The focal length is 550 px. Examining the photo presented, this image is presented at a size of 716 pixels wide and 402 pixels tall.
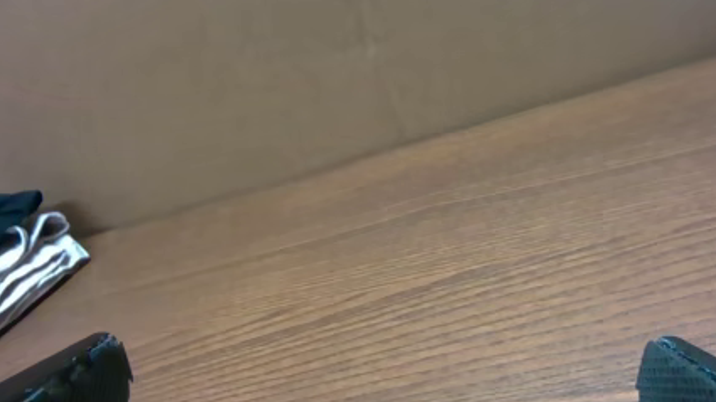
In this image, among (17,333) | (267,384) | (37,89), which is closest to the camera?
(267,384)

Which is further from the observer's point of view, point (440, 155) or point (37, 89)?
point (37, 89)

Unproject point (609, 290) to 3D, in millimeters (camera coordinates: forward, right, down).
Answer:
(339, 157, 56)

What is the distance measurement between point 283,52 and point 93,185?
1.136 ft

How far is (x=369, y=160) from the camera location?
0.650 meters

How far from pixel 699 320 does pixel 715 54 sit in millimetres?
378

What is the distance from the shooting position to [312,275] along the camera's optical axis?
489mm

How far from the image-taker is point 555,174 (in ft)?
1.543

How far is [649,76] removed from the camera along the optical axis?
1.822 ft

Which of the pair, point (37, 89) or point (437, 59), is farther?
point (37, 89)

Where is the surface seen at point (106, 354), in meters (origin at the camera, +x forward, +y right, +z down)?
(0.093, -0.041, 0.025)

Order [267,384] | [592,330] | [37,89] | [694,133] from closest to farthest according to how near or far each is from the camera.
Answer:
[592,330] < [267,384] < [694,133] < [37,89]

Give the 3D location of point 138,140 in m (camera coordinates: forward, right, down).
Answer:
(0.692, -0.274, -0.077)

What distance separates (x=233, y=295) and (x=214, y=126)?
0.240 m

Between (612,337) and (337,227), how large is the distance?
0.291 meters

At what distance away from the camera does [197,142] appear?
68.2cm

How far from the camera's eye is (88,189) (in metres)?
0.754

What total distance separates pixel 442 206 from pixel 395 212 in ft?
0.160

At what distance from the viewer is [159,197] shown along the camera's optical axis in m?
0.747

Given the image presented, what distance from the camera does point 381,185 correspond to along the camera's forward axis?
1.922ft

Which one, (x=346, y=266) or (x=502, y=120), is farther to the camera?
(x=502, y=120)

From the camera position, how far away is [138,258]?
67.0 cm

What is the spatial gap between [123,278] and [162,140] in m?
0.172
